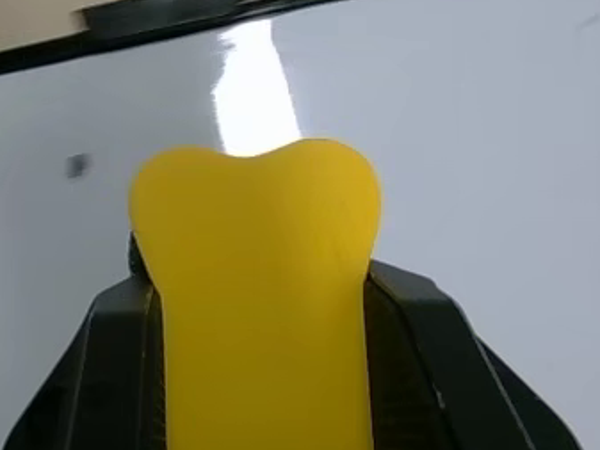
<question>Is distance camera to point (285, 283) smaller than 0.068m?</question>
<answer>No.</answer>
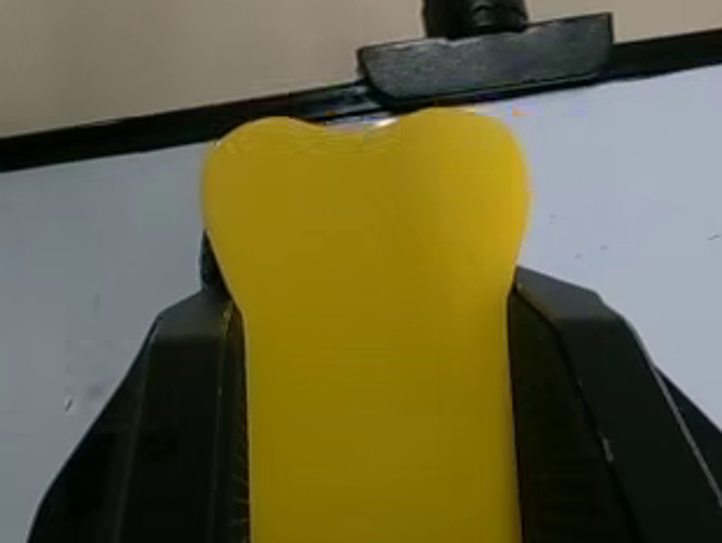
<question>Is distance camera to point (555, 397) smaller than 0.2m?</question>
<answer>Yes.</answer>
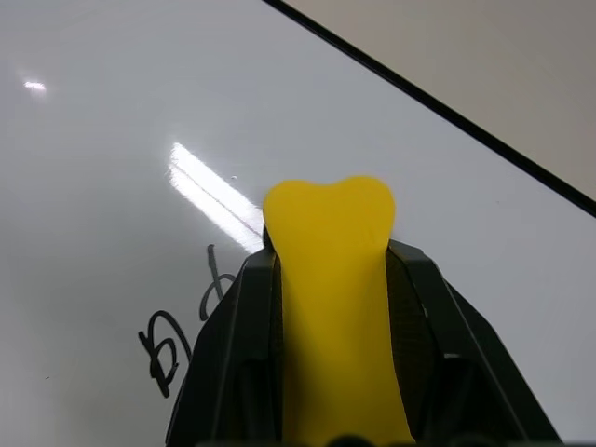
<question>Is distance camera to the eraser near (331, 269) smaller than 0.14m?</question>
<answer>Yes.</answer>
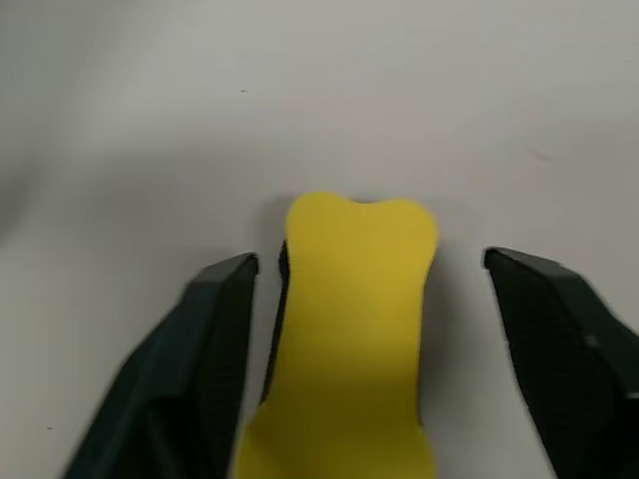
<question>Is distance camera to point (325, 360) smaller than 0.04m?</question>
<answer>No.</answer>
